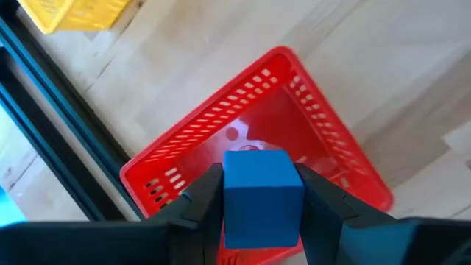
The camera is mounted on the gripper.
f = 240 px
[request] Any idea how wide the blue cube is?
[reply] 0.029m.
